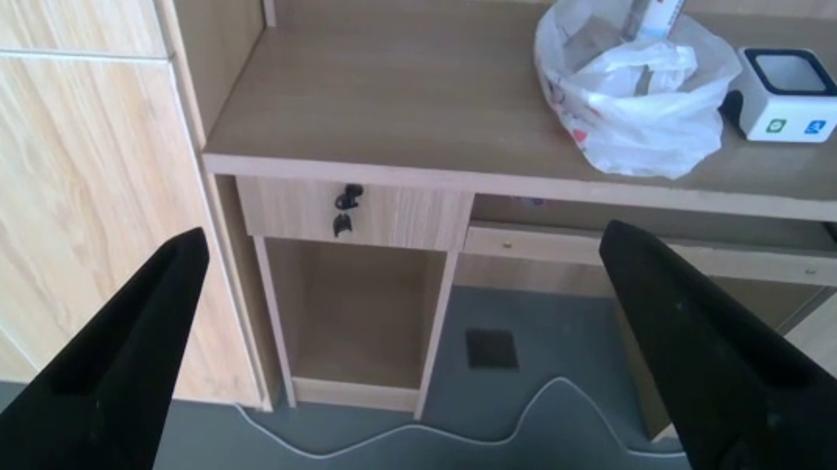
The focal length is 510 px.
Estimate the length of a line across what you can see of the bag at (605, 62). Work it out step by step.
Actual span ≈ 25.4 cm
Edges: (543, 16), (718, 148)
Apparent span = √((718 − 543)² + (148 − 16)²) = 219 px
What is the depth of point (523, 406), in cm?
107.5
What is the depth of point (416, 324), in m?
1.072
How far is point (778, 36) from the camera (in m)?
0.776
